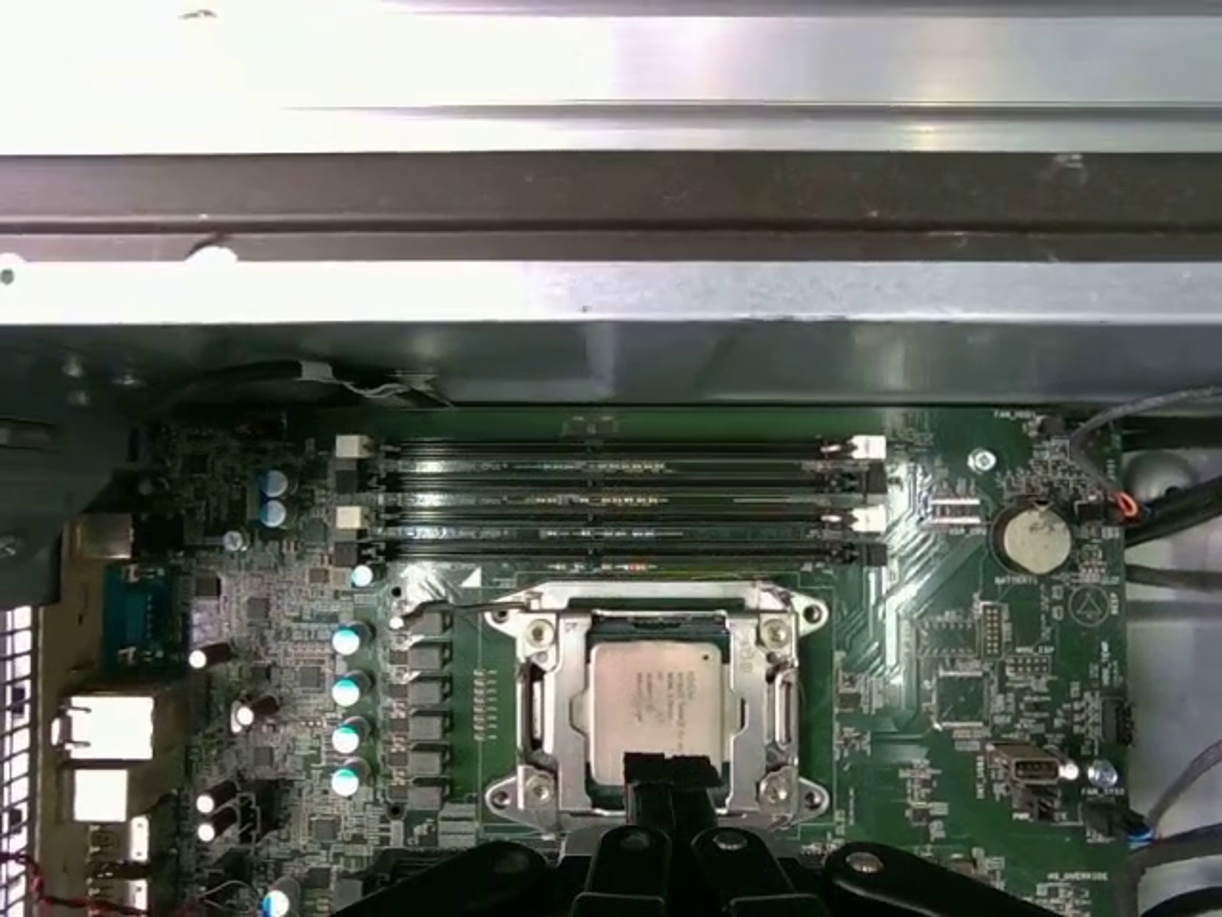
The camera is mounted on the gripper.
Taking the round coin battery as reference, the cpu cover near (x=545, y=709) appears on the left side in the photo.
Compared with the green board near (x=955, y=652), the cpu cover near (x=545, y=709) sits to the left in the photo.
In image terms, the vertical direction the cpu cover near (x=545, y=709) must move to reach the round coin battery is up.
